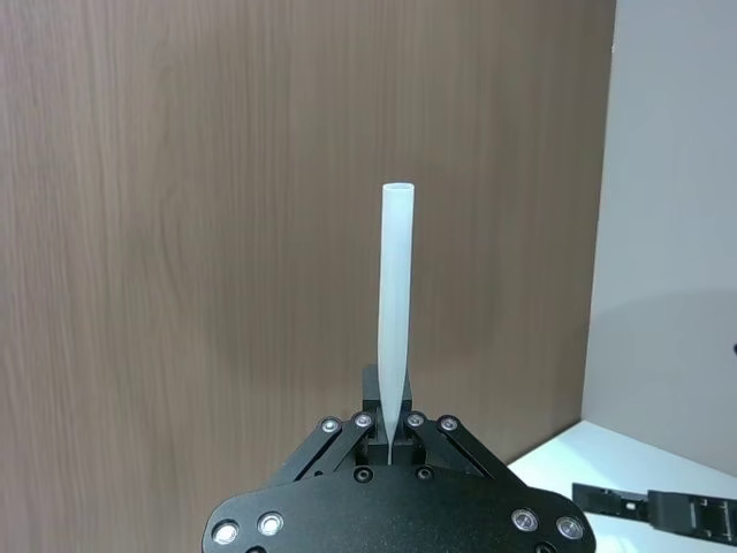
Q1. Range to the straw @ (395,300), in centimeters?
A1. 15.9 cm

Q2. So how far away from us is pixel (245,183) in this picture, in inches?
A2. 14.1 in

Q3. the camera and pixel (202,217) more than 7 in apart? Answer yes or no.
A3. Yes

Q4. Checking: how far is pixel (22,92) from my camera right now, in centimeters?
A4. 26.2 cm

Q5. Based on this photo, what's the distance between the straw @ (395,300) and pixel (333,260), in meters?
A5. 0.268 m

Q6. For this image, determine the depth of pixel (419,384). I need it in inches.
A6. 20.7 in

